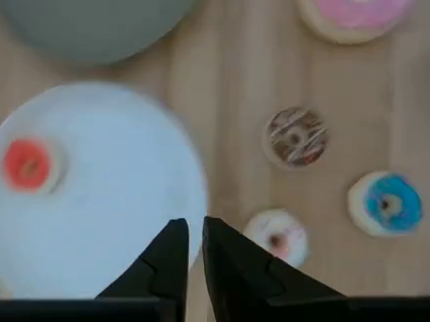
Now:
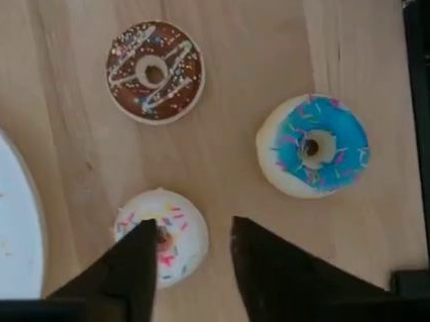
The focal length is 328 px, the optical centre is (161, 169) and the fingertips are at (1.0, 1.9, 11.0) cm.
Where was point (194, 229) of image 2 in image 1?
[304, 239]
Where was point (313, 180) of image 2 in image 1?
[385, 224]
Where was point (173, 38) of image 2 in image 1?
[315, 121]
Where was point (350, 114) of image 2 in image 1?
[413, 190]
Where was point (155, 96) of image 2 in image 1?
[297, 153]
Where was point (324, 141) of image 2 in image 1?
[393, 202]
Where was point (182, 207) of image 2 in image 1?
[297, 224]
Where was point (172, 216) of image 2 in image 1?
[291, 228]
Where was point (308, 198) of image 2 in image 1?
[378, 236]
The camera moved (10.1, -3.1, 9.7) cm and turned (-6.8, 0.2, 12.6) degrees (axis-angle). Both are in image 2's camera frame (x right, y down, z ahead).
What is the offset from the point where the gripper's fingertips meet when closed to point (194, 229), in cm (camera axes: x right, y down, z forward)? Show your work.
In image 1: (304, 239)
Lens distortion: small
Without the rotation = (304, 239) rotated by (6.8, -0.2, -12.6) degrees = (308, 167)
Parallax in x = 308 − 194 = 114 px
Pixels from centre = 308 − 161 = 147 px
Depth = (focal length × move right − pixels from centre × move ahead) ÷ parallax = (328 × 10.1 − 147 × 9.7) ÷ 114 = (3312.8 − 1425.9) ÷ 114 = 1886.9 ÷ 114 = 16.6 cm
Right of the camera = (x − centre x) × depth ÷ focal length = (194 − 161) × 16.6 ÷ 328 = 1.7 cm
Down from the camera = (y − centre y) × depth ÷ focal length = (229 − 169) × 16.6 ÷ 328 = 3.0 cm
Offset = (right, down, depth) − fingertips = (1.7, 3.0, 16.6) − (1.0, 1.9, 11.0) = (0.7, 1.1, 5.6) cm
Between the fingers? no
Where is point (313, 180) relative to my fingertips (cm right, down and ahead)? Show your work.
In image 1: (385, 224)
Lens distortion: small
Without the rotation = (385, 224) rotated by (6.8, -0.2, -12.6) degrees = (385, 135)
Parallax in x = 385 − 313 = 72 px
Pixels from centre = 385 − 161 = 224 px
Depth = (focal length × move right − pixels from centre × move ahead) ÷ parallax = (328 × 10.1 − 224 × 9.7) ÷ 72 = (3312.8 − 2172.8) ÷ 72 = 1140 ÷ 72 = 15.8 cm
Right of the camera = (x − centre x) × depth ÷ focal length = (313 − 161) × 15.8 ÷ 328 = 7.3 cm
Down from the camera = (y − centre y) × depth ÷ focal length = (180 − 169) × 15.8 ÷ 328 = 0.5 cm
Offset = (right, down, depth) − fingertips = (7.3, 0.5, 15.8) − (1.0, 1.9, 11.0) = (6.3, -1.4, 4.8) cm
Between the fingers? no
